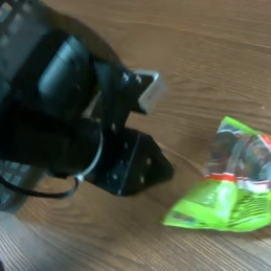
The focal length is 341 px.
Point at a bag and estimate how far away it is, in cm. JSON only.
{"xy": [241, 181], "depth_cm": 41.8}
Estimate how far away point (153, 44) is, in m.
0.654
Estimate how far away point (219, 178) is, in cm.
43.5
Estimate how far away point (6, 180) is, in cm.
58.7
